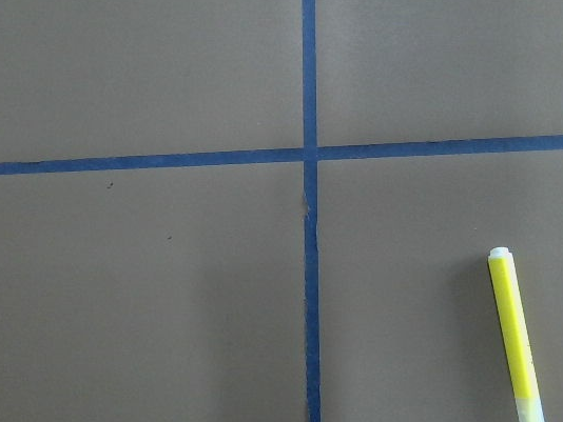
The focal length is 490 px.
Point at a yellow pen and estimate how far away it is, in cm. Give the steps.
Location: (517, 350)
Opposite edges: (505, 354), (530, 349)
Size in the image = sqrt((530 - 505)^2 + (354 - 349)^2) = 25 px
Real size: about 1.7 cm
Depth = focal length * real size / size in the image = 490 * 1.7 / 25 = 33.3 cm
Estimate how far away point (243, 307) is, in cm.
36.2
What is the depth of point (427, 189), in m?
0.351
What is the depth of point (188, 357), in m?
0.365
